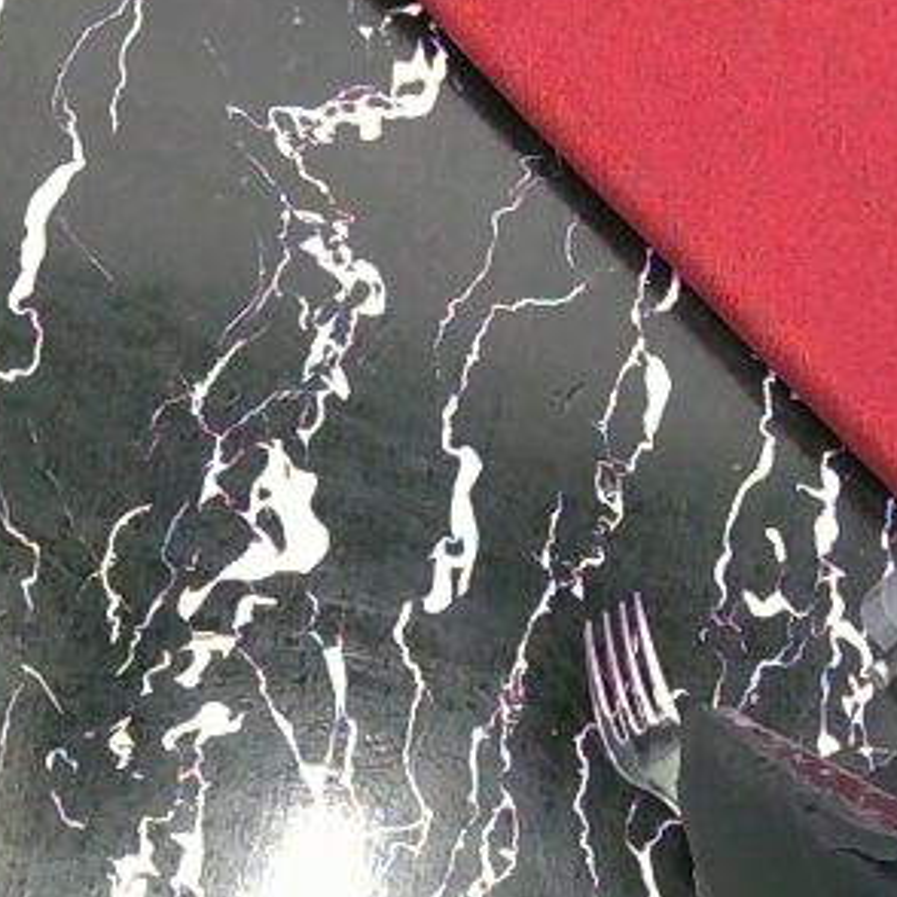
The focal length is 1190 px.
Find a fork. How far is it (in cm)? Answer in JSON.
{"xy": [636, 715], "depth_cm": 37.3}
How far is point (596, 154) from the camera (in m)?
0.377
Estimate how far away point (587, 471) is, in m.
0.378
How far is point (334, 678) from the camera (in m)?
0.350
